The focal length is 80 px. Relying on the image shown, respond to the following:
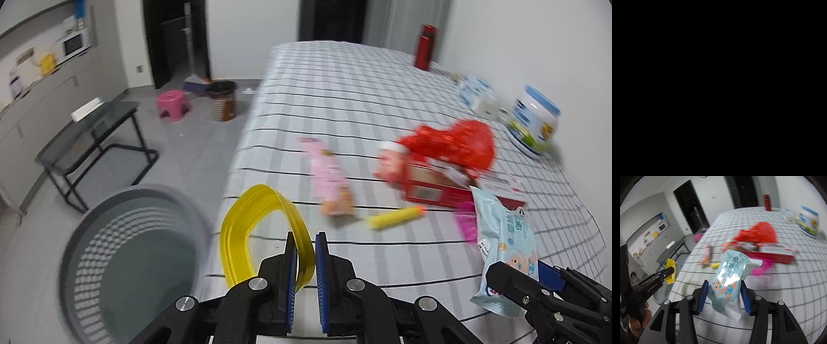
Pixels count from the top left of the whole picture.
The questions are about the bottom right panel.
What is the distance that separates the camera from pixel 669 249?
4.841 ft

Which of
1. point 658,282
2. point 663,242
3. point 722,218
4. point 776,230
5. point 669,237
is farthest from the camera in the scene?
point 669,237

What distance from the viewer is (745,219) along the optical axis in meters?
0.489

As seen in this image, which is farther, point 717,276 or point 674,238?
point 674,238

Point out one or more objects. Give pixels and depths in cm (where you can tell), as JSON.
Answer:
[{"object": "red bag", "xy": [759, 232], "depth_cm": 20.8}, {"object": "white tub", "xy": [809, 221]}, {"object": "checked tabletop", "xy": [788, 285], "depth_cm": 14.6}, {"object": "grey basket", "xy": [661, 296], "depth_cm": 35.1}, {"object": "pink snack wrapper", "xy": [706, 256], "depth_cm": 28.3}, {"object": "yellow ring", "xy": [670, 280]}]

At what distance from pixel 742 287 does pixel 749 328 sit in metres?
0.104

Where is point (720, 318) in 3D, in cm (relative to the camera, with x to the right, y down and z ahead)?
(-0.9, 12.2, 14.9)

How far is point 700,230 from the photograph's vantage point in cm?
275.8

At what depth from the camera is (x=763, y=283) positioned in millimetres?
177

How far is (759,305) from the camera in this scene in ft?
0.207

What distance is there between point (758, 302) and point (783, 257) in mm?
181

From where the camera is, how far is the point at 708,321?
148mm

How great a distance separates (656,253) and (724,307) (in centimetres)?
269.2

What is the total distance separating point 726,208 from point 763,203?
60.24 inches

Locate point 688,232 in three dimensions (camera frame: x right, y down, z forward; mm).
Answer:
(-1402, -1262, 2770)

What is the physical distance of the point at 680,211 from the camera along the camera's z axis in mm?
2066

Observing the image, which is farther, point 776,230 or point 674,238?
point 674,238

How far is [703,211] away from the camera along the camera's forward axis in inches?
79.94
